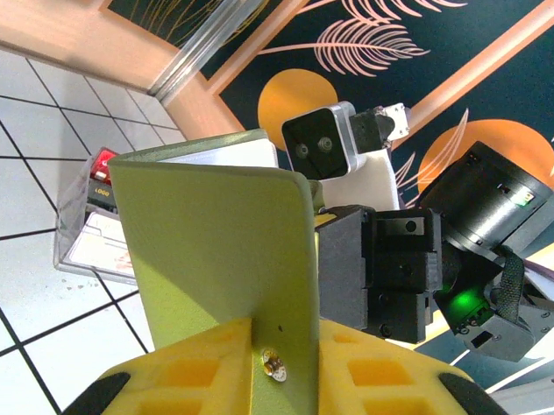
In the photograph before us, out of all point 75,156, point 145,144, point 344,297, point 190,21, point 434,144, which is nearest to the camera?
point 344,297

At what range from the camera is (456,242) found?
23.3 centimetres

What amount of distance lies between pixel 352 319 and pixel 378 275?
3.2 cm

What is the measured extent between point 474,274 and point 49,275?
375mm

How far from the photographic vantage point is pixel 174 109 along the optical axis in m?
0.84

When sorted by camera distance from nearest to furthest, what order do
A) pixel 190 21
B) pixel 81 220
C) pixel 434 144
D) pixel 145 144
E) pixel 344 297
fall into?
pixel 344 297 → pixel 81 220 → pixel 145 144 → pixel 434 144 → pixel 190 21

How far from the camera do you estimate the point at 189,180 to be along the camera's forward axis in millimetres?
90

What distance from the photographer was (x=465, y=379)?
0.202ft

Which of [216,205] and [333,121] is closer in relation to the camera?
[216,205]

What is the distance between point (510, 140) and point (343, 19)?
1.302ft

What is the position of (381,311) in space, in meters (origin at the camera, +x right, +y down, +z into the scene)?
(0.053, 0.053, 0.176)

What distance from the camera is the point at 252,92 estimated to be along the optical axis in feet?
2.56

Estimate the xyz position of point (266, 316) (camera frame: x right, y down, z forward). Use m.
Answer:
(-0.003, 0.027, 0.085)

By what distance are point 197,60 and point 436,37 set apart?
505mm

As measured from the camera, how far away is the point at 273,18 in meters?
0.75

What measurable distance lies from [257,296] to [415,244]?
0.392 ft

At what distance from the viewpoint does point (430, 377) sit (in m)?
0.06

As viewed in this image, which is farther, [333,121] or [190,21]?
[190,21]

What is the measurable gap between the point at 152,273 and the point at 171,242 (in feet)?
0.08

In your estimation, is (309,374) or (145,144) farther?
(145,144)

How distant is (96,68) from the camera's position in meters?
0.66

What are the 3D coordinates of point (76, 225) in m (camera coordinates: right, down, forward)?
(-0.205, 0.018, 0.352)

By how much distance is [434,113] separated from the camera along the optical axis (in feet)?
2.18
